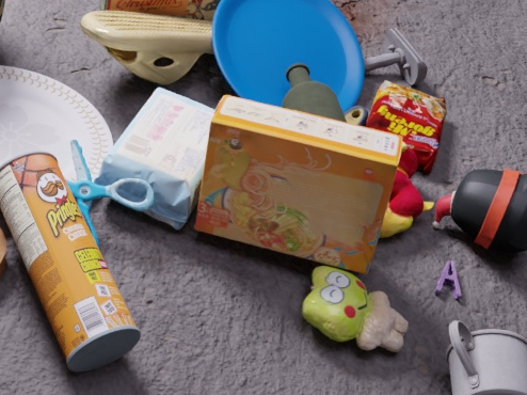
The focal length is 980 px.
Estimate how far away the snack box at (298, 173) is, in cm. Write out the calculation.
Edges: (204, 160), (387, 206)
Actual span ≈ 20.2 cm
Apparent span = √((387 - 204)² + (206 - 160)²) = 189 px
Depth = focal length × actual span / apparent span = 980 × 20.2 / 189 = 104.7 cm
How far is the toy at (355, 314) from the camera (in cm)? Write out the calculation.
Edges: (305, 296), (408, 330)
Actual span ≈ 11.2 cm
Apparent span = √((408 - 305)² + (330 - 296)²) = 108 px
Depth = focal length × actual span / apparent span = 980 × 11.2 / 108 = 101.6 cm
